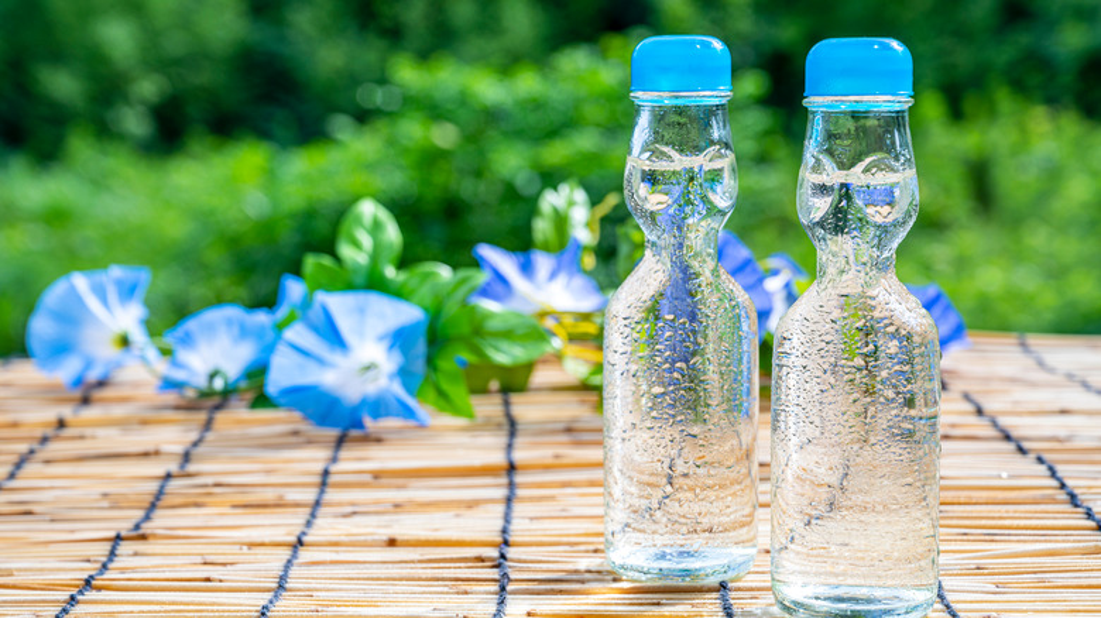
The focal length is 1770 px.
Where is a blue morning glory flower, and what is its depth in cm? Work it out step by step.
Pixel: (352, 360)
Edge pixels: (264, 384), (425, 342)
Apparent span = sqrt((425 - 264)^2 + (384 - 342)^2) = 166 px
Actual span ≈ 8.0 cm
Depth = focal length * actual span / apparent span = 1770 * 8.0 / 166 = 85.3 cm
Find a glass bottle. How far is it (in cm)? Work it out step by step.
Pixel: (681, 337)
Edge pixels: (681, 37), (681, 579)
Apparent span = 579 - 37 = 542 px
Actual span ≈ 21.0 cm
Depth = focal length * actual span / apparent span = 1770 * 21.0 / 542 = 68.6 cm
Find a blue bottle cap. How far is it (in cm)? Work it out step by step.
Pixel: (858, 68)
Edge pixels: (806, 68), (912, 68)
Apparent span = 912 - 806 = 106 px
Actual span ≈ 3.7 cm
Depth = focal length * actual span / apparent span = 1770 * 3.7 / 106 = 61.8 cm
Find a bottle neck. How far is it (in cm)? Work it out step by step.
Pixel: (857, 186)
Edge pixels: (854, 285), (860, 99)
Apparent span = sqrt((860 - 854)^2 + (285 - 99)^2) = 186 px
Actual span ≈ 6.8 cm
Depth = focal length * actual span / apparent span = 1770 * 6.8 / 186 = 64.7 cm
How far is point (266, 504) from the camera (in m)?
0.797
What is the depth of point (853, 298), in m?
0.648
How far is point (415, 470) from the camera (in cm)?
84.0
